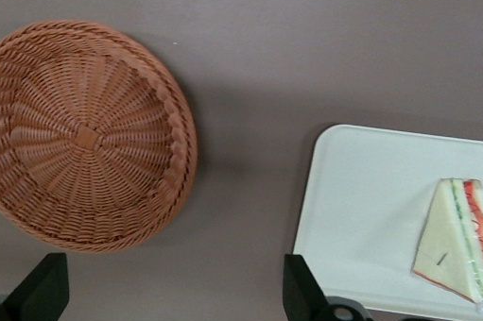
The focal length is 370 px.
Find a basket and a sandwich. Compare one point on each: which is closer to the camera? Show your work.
Basket: pixel (77, 135), depth ≈ 48.5 cm
Sandwich: pixel (461, 242), depth ≈ 42.9 cm
Comparison: 42.9 < 48.5
Answer: sandwich
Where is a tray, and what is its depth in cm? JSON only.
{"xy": [364, 204], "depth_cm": 49.0}
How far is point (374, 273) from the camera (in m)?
0.518
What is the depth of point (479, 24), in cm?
41.9
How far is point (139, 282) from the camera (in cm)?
55.5
